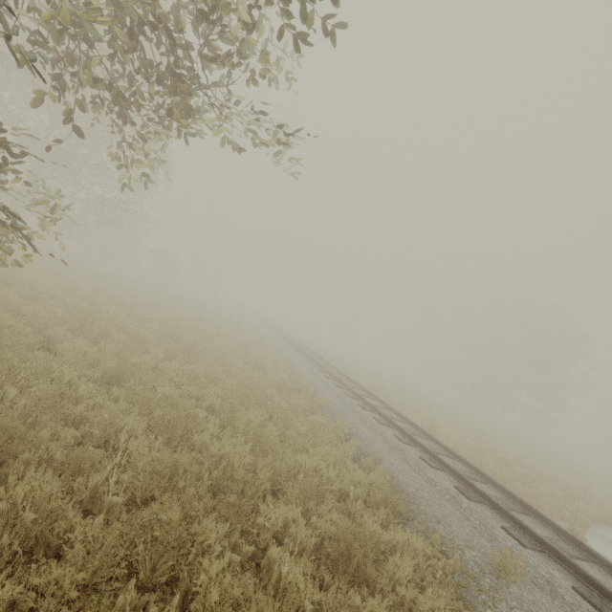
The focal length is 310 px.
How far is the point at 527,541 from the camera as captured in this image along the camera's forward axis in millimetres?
5641

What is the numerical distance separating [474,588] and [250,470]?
362 centimetres

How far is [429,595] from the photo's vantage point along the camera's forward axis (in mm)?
3834

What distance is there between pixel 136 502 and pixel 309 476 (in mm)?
2632

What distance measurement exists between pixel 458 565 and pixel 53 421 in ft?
21.2

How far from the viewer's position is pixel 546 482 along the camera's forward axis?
1350 centimetres

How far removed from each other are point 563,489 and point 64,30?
20.8 m

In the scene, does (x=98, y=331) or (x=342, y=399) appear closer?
(x=98, y=331)

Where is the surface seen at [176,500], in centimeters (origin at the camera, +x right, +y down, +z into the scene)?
(-154, 231, 363)

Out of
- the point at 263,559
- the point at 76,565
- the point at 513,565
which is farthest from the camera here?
the point at 513,565

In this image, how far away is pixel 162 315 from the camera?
13344 millimetres

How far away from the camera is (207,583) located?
9.39ft

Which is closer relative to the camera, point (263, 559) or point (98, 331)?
point (263, 559)

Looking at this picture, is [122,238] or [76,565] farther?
[122,238]

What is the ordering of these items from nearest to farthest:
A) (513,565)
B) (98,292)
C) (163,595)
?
1. (163,595)
2. (513,565)
3. (98,292)

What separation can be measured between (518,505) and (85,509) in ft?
29.7

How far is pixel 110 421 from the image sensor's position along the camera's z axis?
4.61 meters

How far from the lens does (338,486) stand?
5.64 metres

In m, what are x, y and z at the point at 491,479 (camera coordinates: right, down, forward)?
(5.02, 4.68, 8.26)
